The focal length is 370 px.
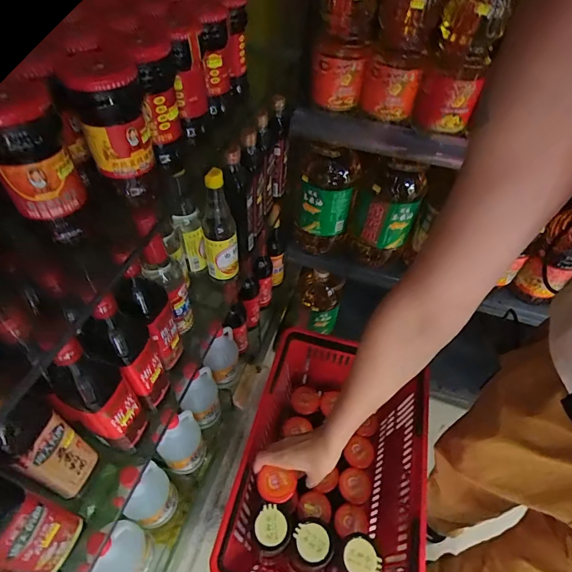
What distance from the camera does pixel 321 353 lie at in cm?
88.1

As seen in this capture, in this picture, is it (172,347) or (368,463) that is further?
(368,463)

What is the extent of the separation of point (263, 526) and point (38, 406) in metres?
0.380

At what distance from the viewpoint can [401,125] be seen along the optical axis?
29.78 inches

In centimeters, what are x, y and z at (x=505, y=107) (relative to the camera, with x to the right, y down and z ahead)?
(14.0, -11.4, 23.9)

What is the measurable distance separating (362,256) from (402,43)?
1.666 ft

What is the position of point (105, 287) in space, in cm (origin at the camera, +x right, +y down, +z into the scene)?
(-19.4, 0.1, 40.3)

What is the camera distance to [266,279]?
1.023 meters

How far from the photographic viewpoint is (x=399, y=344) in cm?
41.7

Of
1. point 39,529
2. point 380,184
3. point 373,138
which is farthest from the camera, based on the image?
point 380,184

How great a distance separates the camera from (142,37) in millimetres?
407

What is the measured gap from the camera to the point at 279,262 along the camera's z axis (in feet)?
3.535

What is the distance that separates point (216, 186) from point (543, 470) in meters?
0.618

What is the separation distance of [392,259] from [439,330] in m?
0.651

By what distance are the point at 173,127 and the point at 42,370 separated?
29.5 centimetres

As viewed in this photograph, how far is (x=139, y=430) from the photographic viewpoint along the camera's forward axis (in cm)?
53.2

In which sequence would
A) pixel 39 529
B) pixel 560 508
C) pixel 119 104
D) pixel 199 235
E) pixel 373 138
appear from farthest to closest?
pixel 373 138
pixel 199 235
pixel 560 508
pixel 39 529
pixel 119 104

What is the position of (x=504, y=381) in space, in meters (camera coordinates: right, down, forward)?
(0.316, 0.138, 0.541)

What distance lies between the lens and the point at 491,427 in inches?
21.92

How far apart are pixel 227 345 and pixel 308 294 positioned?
0.447 meters

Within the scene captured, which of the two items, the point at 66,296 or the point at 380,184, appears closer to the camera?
the point at 66,296

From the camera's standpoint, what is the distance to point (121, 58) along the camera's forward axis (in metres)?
0.353

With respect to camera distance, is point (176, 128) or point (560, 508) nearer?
point (176, 128)
